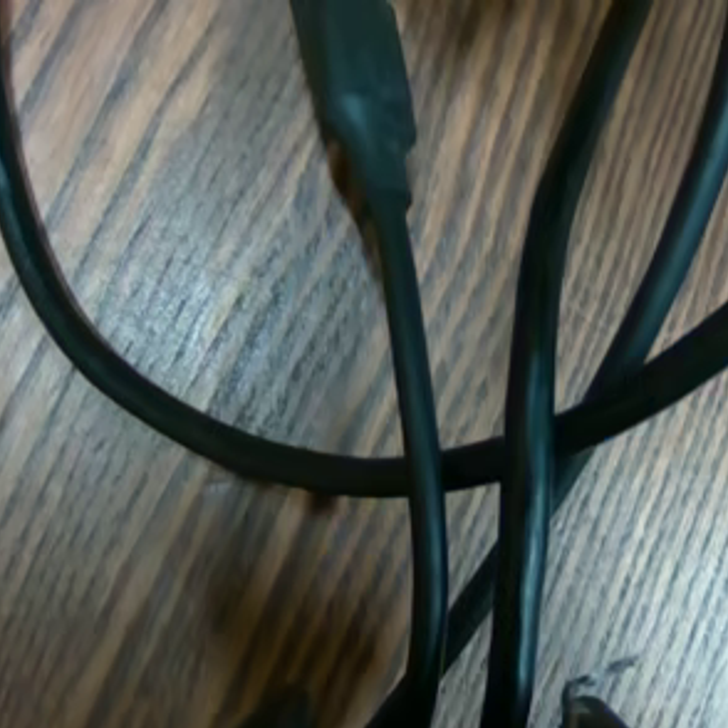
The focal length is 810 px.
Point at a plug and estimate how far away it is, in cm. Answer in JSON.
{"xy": [372, 112], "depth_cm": 11.3}
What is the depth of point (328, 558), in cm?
12.0
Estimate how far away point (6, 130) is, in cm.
11.1
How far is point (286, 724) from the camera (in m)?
0.082
